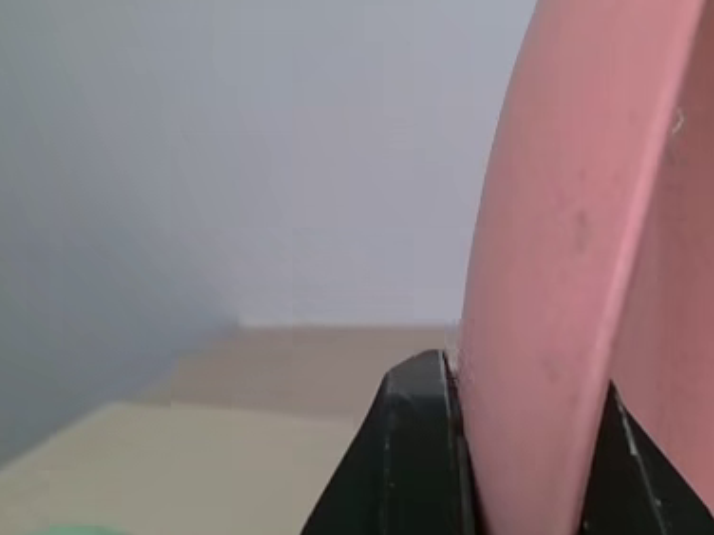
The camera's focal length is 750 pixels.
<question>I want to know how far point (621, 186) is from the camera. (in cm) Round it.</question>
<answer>~6 centimeters</answer>
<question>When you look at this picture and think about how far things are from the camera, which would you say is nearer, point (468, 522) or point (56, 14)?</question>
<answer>point (468, 522)</answer>
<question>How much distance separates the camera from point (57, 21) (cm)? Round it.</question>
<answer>~88 centimeters</answer>
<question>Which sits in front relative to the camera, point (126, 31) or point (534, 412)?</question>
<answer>point (534, 412)</answer>
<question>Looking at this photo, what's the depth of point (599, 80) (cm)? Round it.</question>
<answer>~6 centimeters</answer>
